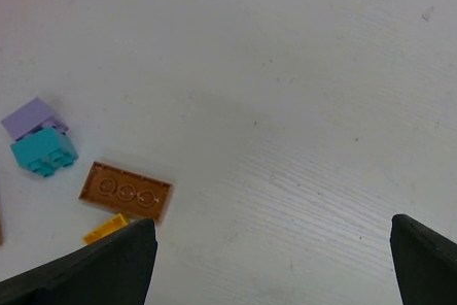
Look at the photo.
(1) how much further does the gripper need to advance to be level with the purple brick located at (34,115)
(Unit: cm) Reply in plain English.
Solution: Along the gripper's pointing direction, the purple brick located at (34,115) lies ahead of the fingertips by 14.4 cm.
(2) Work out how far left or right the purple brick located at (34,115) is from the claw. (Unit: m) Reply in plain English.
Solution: The off-center distance of the purple brick located at (34,115) from the gripper centerline is 0.182 m left.
